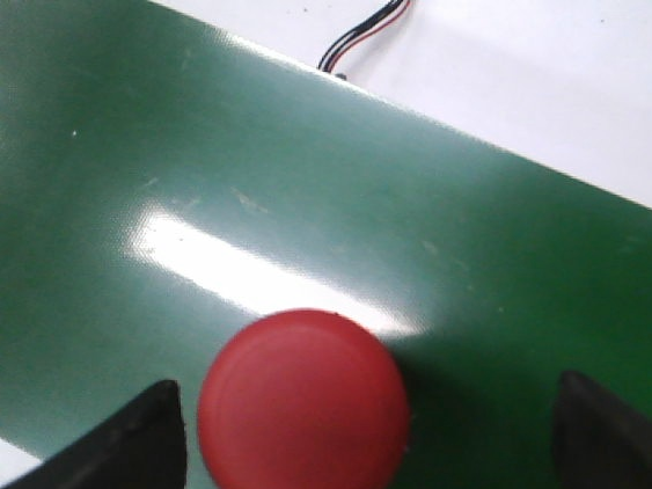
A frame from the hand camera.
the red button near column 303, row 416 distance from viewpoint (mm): 106
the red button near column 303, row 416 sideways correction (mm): left: 14
